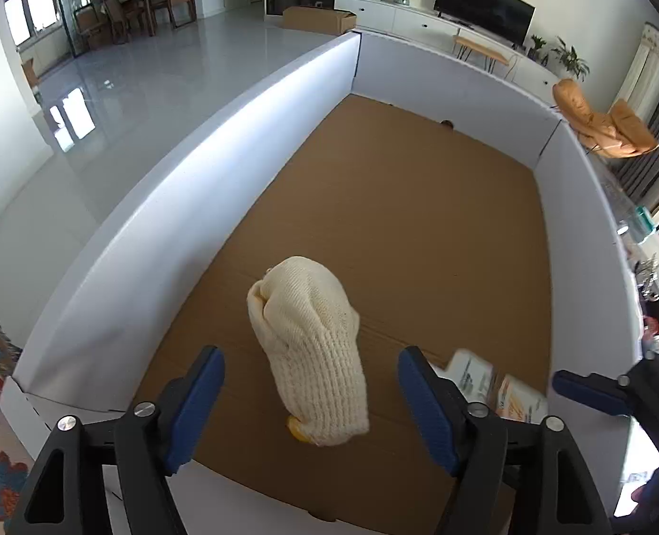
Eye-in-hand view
Find the depth of the surface at (463, 56). Round it.
=> 186 cm
Please tell me the depth of the surface at (220, 449) as seen from the camera. Round it.
=> 14 cm
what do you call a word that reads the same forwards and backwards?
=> it's called a palindrome, like 'level'.
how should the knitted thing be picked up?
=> pinch the fabric gently and lift
Nearer to camera: the big white-walled box at (202, 192), or the surface at (230, 184)?
=> the big white-walled box at (202, 192)
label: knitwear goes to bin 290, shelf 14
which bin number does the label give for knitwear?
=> bin 290
Check if the surface at (164, 259) is closer to camera than the cream knitted glove at (311, 349). Return a boolean.
=> false
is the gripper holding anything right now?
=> no, its jaws are open and it isn't gripping anything.
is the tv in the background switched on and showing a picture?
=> no, the screen is dark
